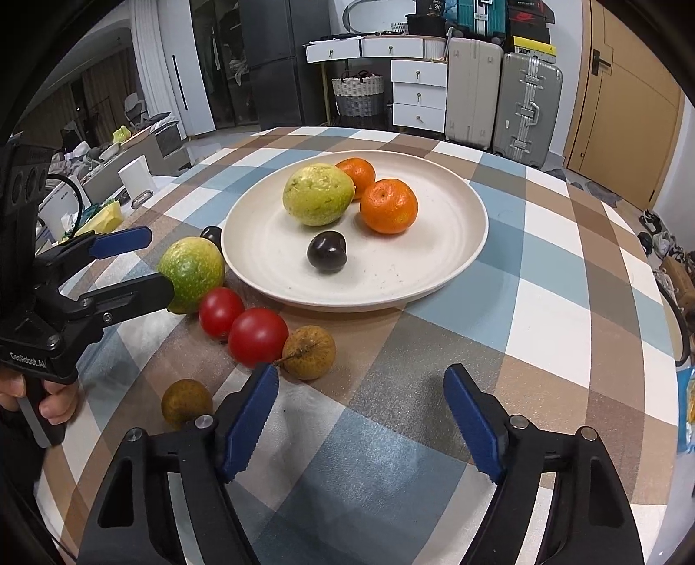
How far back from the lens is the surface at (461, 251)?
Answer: 18.1 cm
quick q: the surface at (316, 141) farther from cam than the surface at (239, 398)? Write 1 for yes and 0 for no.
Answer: 1
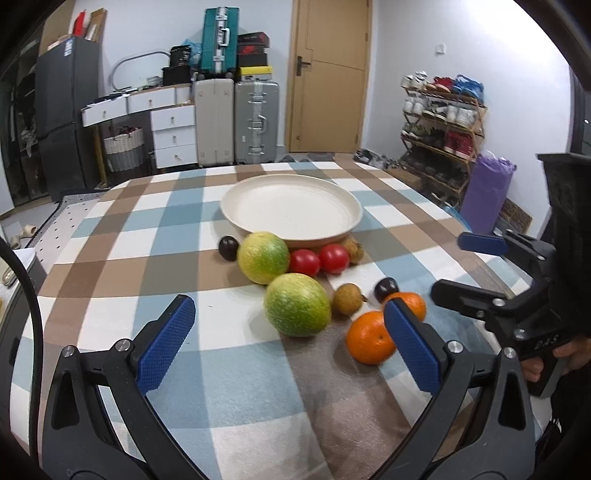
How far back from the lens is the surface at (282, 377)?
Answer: 15.9 cm
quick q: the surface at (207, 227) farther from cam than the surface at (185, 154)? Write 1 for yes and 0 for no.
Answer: 0
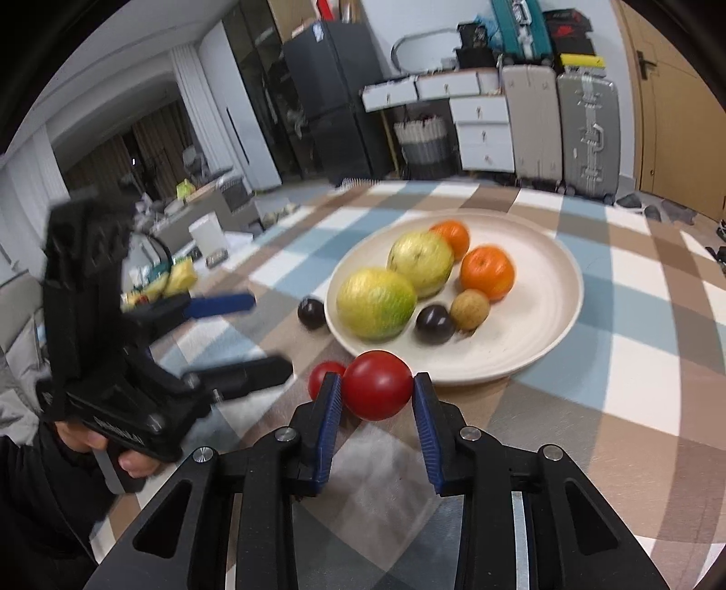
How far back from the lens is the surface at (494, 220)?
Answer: 25.8 cm
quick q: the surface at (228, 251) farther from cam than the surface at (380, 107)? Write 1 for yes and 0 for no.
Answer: 0
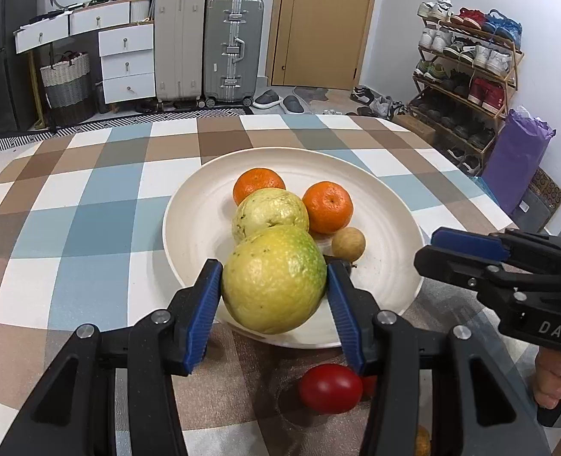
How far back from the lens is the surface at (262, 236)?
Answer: 11.8 cm
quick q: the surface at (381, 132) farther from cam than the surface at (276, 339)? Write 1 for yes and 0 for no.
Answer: 1
